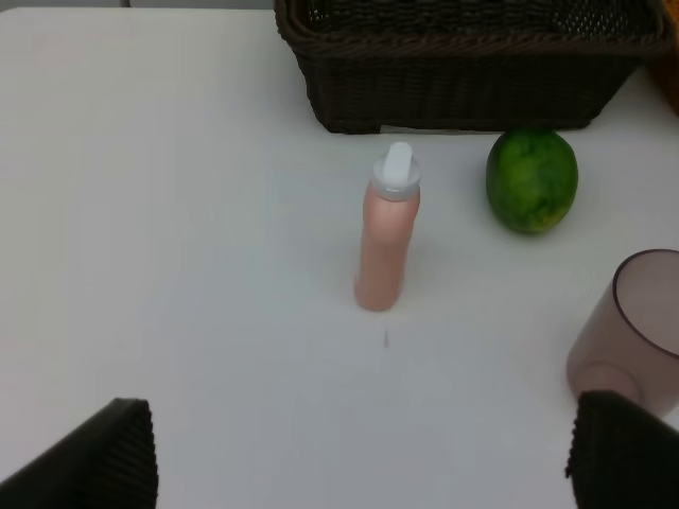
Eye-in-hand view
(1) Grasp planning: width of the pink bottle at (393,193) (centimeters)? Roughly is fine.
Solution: Around 3 centimeters, I'd say.
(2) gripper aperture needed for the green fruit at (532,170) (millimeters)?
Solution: About 62 millimeters, judging by the image.
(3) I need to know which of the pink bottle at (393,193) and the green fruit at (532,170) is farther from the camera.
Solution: The green fruit, it's more distant.
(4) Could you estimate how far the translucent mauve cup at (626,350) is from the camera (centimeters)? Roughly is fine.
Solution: I'd say 33 centimeters.
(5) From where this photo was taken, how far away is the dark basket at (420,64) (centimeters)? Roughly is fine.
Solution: 47 centimeters or so.
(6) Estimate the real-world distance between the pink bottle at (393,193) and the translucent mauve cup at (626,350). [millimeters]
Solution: About 144 millimeters, straight-line.
